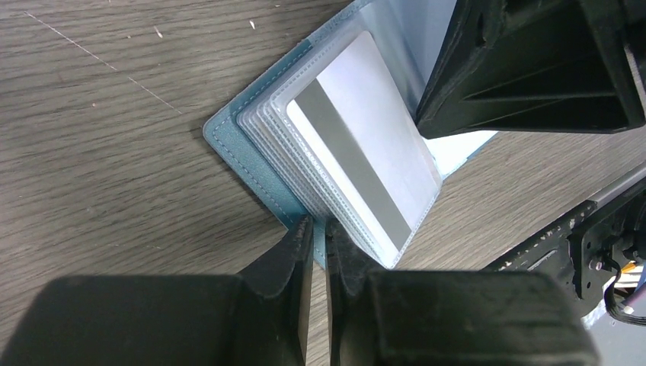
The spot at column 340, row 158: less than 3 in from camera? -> no
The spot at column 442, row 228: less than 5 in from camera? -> no
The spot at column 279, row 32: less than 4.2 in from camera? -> no
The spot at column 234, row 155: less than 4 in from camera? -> no
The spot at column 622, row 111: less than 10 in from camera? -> yes
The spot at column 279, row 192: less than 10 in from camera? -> yes
